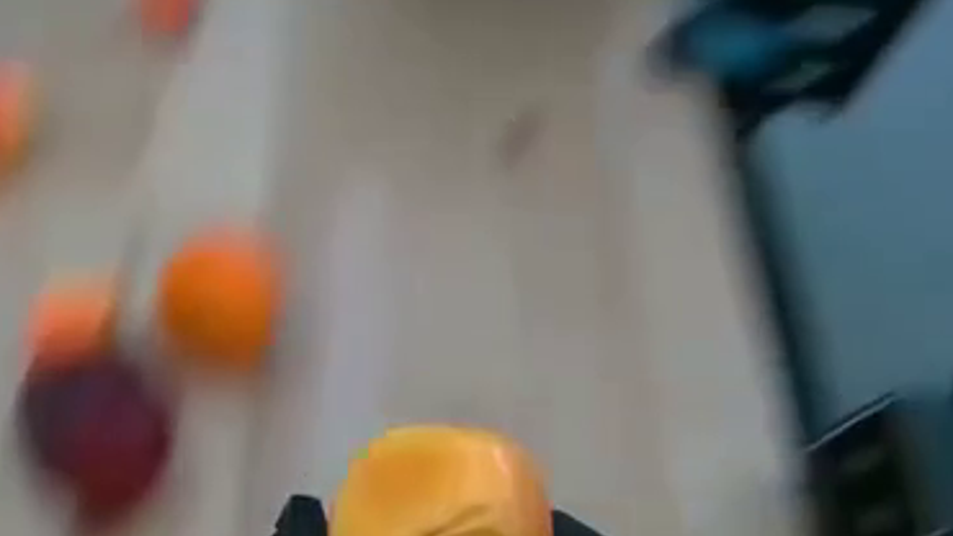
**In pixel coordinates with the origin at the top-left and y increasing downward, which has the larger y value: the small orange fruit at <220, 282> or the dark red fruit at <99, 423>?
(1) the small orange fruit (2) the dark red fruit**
2

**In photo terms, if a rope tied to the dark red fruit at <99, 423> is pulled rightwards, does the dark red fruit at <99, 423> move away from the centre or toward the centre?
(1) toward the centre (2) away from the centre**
1

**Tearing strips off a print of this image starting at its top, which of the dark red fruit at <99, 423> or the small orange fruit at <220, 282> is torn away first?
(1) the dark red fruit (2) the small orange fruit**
2

